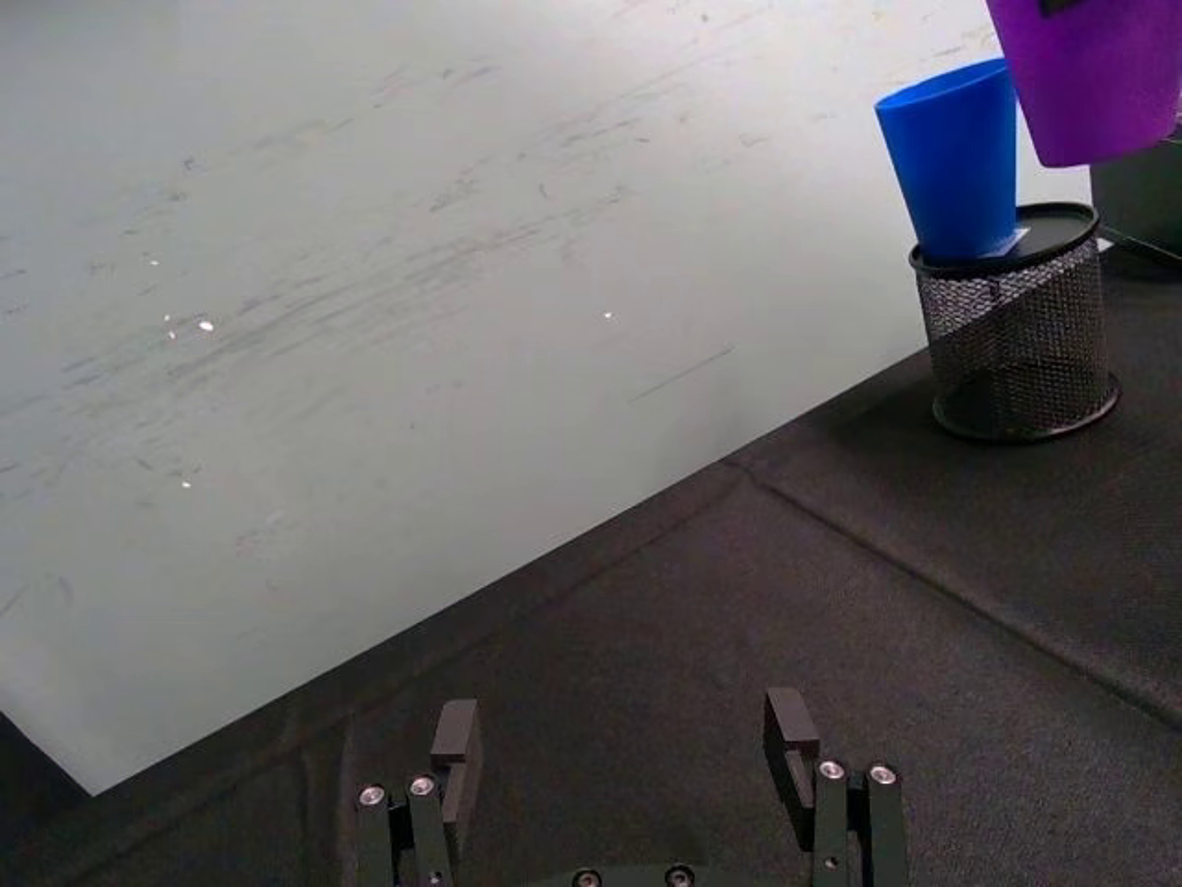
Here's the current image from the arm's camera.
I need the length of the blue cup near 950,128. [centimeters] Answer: 9.6 centimeters end to end.
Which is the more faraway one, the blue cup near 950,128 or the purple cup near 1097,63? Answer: Looks like the blue cup.
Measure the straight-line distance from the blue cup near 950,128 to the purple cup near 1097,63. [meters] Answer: Estimated: 0.073 meters.
